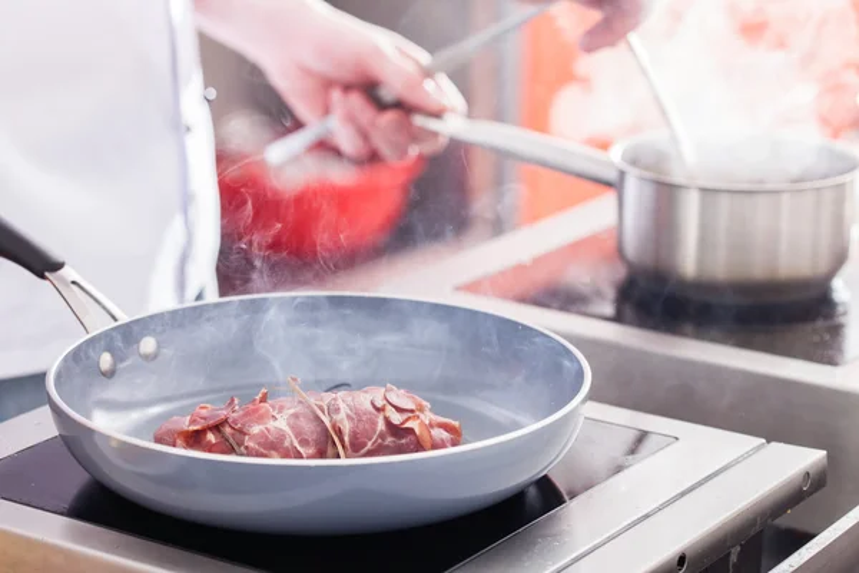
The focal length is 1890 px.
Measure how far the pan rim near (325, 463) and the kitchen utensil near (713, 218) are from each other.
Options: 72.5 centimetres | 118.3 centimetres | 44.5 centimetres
44.5 centimetres
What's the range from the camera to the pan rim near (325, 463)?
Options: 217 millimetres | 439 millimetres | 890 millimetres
890 millimetres
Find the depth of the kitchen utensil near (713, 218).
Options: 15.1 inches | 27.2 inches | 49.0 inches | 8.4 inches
49.0 inches
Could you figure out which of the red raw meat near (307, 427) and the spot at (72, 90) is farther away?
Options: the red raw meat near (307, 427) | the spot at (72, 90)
the spot at (72, 90)
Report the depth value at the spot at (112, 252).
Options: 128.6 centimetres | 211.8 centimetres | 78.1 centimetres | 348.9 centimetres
128.6 centimetres
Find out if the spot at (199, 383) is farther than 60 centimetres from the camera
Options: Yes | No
Yes
